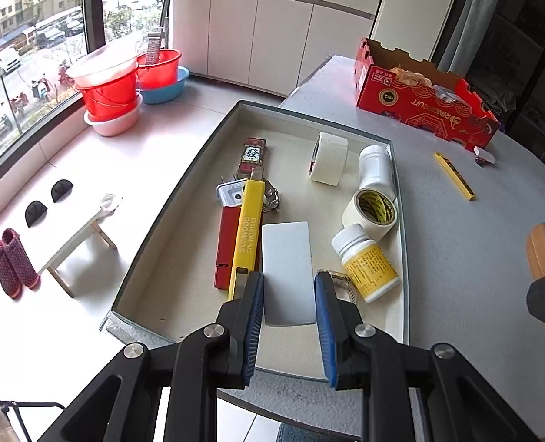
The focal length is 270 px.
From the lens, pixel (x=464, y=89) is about 0.470 m away.
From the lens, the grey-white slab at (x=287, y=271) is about 0.122 m away.
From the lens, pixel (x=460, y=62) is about 0.684 m away.
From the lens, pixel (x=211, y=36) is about 1.217 m away.
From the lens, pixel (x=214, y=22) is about 1.143 m away.
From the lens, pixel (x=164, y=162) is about 1.049 m away.
